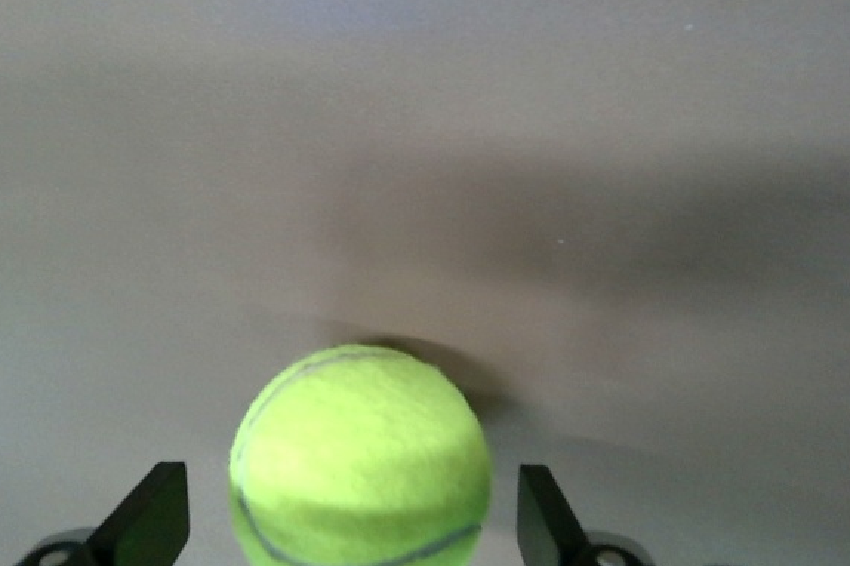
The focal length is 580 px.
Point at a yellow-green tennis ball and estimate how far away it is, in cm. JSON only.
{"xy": [360, 465], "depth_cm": 13.0}
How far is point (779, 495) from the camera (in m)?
0.151
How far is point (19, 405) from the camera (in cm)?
22.1
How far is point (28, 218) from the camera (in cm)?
18.1
